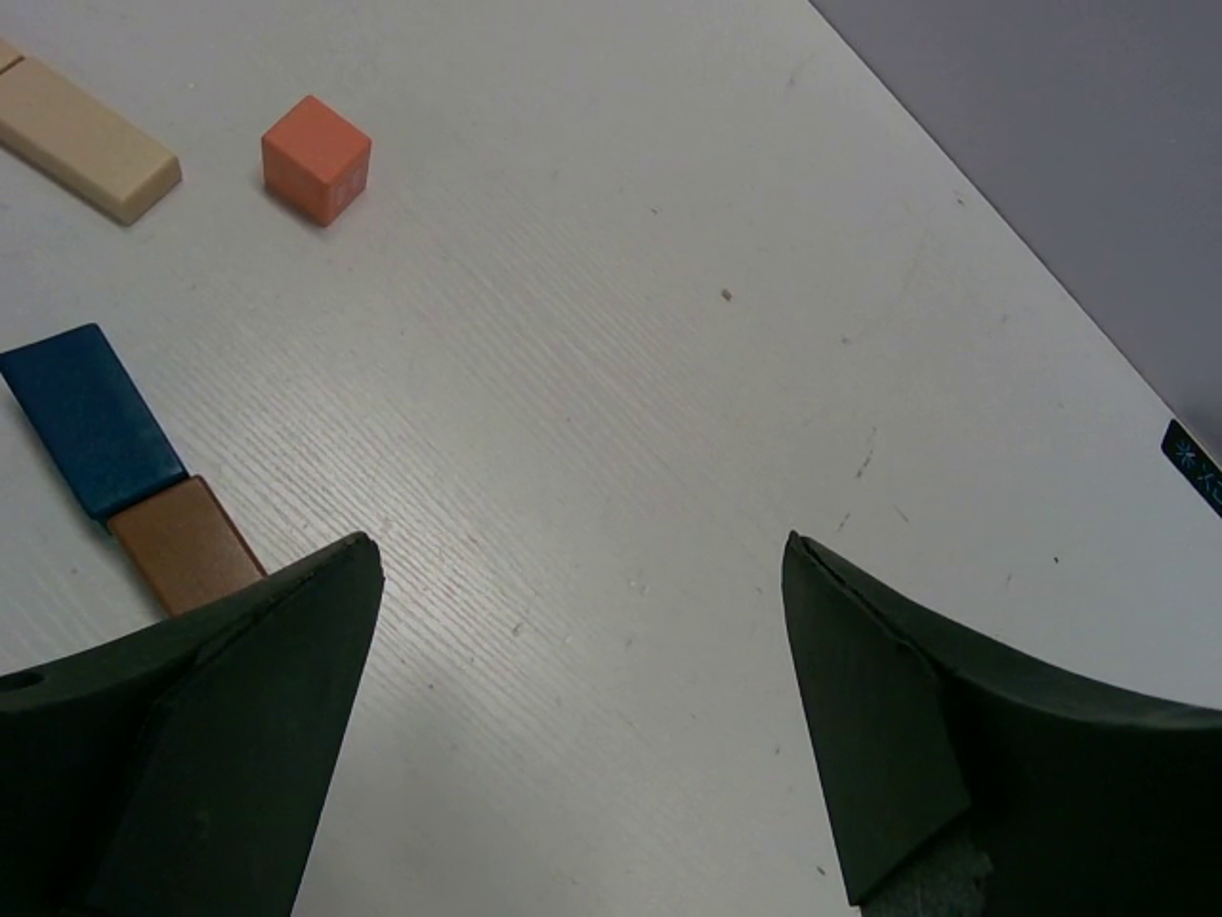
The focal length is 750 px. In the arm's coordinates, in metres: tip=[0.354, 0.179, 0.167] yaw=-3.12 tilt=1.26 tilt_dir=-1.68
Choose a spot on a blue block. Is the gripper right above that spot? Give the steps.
Blue block: at (111, 453)
Going straight down, the gripper lands at: (441, 639)
Error right in the image ≈ -0.113 m
Error up in the image ≈ 0.047 m
Image right, in the arm's axes = (cos(yaw), sin(yaw)) = (cos(-3.12), sin(-3.12)) = (-1.000, -0.022)
Image up, in the arm's axes = (-sin(yaw), cos(yaw)) = (0.022, -1.000)
Move = error right × image right + error up × image up = -0.113 × (-1.000, -0.022) + 0.047 × (0.022, -1.000) = (0.114, -0.045) m
Goal = tip + move = (0.354, 0.179) + (0.114, -0.045) = (0.468, 0.134) m
Distance to move = √(0.114² + (-0.045)²) = 0.123 m
Lined up (within 0.02 m)? 0.123 ≥ 0.02, so no
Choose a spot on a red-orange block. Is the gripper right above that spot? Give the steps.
Red-orange block: at (316, 157)
Going straight down, the gripper lands at: (441, 639)
Error right in the image ≈ -0.069 m
Error up in the image ≈ 0.172 m
Image right, in the arm's axes = (cos(yaw), sin(yaw)) = (cos(-3.12), sin(-3.12)) = (-1.000, -0.022)
Image up, in the arm's axes = (-sin(yaw), cos(yaw)) = (0.022, -1.000)
Move = error right × image right + error up × image up = -0.069 × (-1.000, -0.022) + 0.172 × (0.022, -1.000) = (0.073, -0.170) m
Goal = tip + move = (0.354, 0.179) + (0.073, -0.170) = (0.427, 0.009) m
Distance to move = √(0.073² + (-0.170)²) = 0.185 m
Lined up (within 0.02 m)? 0.185 ≥ 0.02, so no
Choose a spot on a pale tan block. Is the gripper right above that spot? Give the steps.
Pale tan block: at (52, 123)
Going straight down, the gripper lands at: (441, 639)
Error right in the image ≈ -0.157 m
Error up in the image ≈ 0.169 m
Image right, in the arm's axes = (cos(yaw), sin(yaw)) = (cos(-3.12), sin(-3.12)) = (-1.000, -0.022)
Image up, in the arm's axes = (-sin(yaw), cos(yaw)) = (0.022, -1.000)
Move = error right × image right + error up × image up = -0.157 × (-1.000, -0.022) + 0.169 × (0.022, -1.000) = (0.161, -0.166) m
Goal = tip + move = (0.354, 0.179) + (0.161, -0.166) = (0.515, 0.013) m
Distance to move = √(0.161² + (-0.166)²) = 0.231 m
Lined up (within 0.02 m)? 0.231 ≥ 0.02, so no
